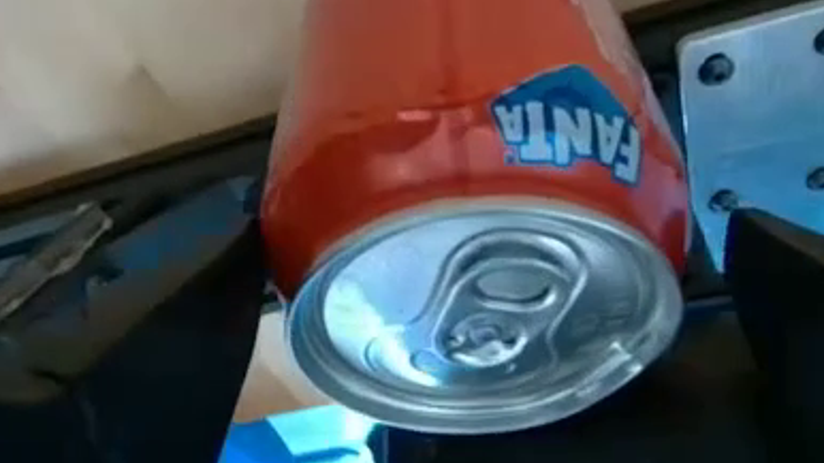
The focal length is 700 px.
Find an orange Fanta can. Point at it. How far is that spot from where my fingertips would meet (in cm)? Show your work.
Where the fingertips would meet: pixel (496, 255), depth ≈ 10.9 cm
Orange Fanta can: pixel (474, 163), depth ≈ 8.3 cm
Ahead = object depth - fingertip depth = 8.3 - 10.9 = -2.6 cm
Right of the fingertips ≈ -0.5 cm
Down from the fingertips ≈ -1.5 cm
Straight-line distance = √(ahead² + right² + down²) = √((-2.6)² + (-0.5)² + (-1.5)²) = 3.0 cm
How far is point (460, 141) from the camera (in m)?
0.084
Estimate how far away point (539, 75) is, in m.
0.091
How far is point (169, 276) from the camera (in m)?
0.082
